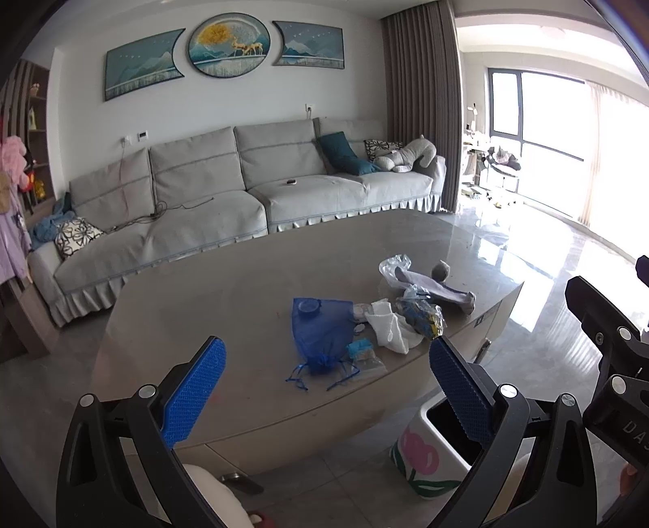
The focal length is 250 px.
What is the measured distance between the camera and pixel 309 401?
344mm

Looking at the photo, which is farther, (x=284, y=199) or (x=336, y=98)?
(x=336, y=98)

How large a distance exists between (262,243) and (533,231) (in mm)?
2796

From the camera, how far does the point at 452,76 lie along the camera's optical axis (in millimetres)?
1574

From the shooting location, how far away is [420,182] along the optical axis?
6.312ft

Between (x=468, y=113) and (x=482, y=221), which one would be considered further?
(x=468, y=113)

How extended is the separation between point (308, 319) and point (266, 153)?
1.779 m

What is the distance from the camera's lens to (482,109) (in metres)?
2.754

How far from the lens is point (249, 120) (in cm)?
186.8

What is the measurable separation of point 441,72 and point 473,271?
7.498 feet

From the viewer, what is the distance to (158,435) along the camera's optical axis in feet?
0.152

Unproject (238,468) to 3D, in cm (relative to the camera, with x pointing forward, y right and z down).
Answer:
(35.5, -17.0, 38.6)

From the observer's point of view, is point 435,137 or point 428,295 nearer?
point 428,295

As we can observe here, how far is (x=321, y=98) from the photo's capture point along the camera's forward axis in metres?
2.074

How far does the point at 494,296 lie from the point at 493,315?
2.10 inches

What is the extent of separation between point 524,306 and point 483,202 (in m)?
2.282

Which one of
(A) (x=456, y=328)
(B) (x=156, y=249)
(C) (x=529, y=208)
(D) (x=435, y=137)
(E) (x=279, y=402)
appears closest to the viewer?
(E) (x=279, y=402)

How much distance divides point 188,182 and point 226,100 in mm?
852

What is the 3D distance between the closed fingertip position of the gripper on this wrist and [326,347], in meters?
0.316

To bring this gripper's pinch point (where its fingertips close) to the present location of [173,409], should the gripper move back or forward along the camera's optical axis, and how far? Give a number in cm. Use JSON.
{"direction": "back", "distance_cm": 6.7}

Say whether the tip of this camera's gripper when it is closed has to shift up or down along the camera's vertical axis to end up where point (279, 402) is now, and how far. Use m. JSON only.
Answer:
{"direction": "down", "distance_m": 0.165}

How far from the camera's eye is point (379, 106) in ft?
7.834

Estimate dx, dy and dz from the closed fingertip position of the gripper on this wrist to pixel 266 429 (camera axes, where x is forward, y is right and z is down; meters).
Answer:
(0.179, -0.087, 0.197)

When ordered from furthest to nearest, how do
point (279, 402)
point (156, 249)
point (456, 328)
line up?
1. point (156, 249)
2. point (456, 328)
3. point (279, 402)

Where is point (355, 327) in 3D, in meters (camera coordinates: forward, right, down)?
(0.474, 0.059, 0.107)

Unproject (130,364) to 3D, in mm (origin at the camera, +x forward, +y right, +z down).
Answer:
(381, -412, 195)

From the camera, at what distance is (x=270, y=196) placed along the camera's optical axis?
1484 mm
